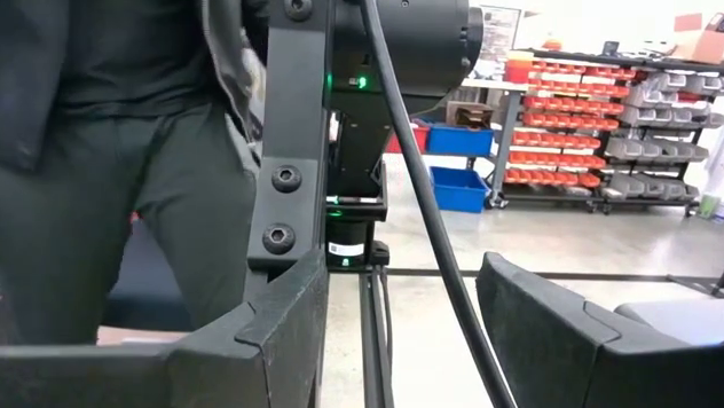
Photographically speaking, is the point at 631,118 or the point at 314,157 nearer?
the point at 314,157

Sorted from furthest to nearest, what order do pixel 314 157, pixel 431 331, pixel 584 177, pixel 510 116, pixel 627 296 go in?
pixel 584 177
pixel 510 116
pixel 627 296
pixel 431 331
pixel 314 157

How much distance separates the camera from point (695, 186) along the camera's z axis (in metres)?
3.045

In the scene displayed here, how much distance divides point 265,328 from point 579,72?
10.571 feet

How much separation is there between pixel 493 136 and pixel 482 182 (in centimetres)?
35.9

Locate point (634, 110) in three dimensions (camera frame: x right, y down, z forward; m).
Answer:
(2.055, -0.705, 2.758)

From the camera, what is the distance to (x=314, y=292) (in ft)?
0.285

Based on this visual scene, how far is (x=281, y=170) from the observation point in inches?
4.58

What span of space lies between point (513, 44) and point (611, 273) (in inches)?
74.46

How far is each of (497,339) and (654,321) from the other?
0.330m

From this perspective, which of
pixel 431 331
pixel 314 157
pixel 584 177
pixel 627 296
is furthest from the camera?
pixel 584 177

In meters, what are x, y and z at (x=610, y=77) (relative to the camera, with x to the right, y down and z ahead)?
(1.843, -0.940, 2.719)

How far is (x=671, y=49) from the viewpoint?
272.9 cm

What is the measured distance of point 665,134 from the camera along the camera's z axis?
9.557 ft

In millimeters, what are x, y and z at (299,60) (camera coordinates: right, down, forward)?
(-20, -46, 120)

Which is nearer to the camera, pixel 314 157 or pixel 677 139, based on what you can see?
pixel 314 157

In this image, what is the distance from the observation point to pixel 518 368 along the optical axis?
81 mm

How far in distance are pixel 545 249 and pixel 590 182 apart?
105.6 centimetres

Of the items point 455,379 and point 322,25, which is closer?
point 322,25

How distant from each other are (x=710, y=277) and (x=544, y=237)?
92.6 centimetres

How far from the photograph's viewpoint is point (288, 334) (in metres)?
0.069

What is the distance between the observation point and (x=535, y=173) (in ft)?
9.860

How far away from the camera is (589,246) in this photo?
2450 mm
